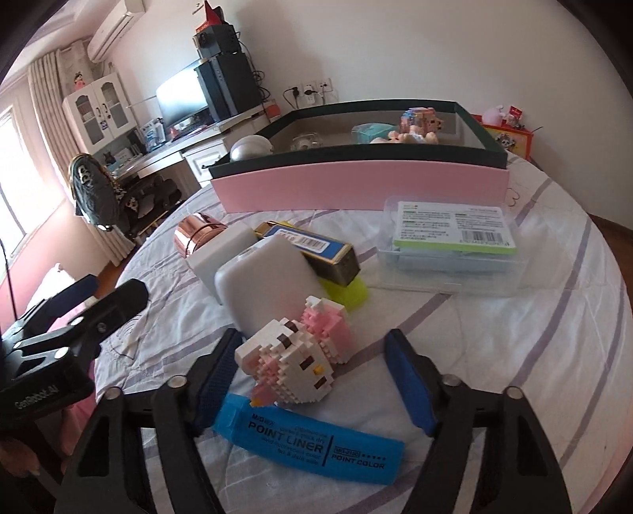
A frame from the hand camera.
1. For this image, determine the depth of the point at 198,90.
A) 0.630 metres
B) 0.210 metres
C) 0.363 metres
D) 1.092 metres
D)
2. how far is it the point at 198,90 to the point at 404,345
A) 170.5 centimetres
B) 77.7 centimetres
A)
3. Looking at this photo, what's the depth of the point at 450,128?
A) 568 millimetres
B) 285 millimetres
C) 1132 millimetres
B)
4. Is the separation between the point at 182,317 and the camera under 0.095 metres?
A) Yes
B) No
B)
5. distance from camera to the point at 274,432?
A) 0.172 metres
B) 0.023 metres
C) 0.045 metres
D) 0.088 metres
D)
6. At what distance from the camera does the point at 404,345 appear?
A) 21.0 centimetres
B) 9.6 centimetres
B)
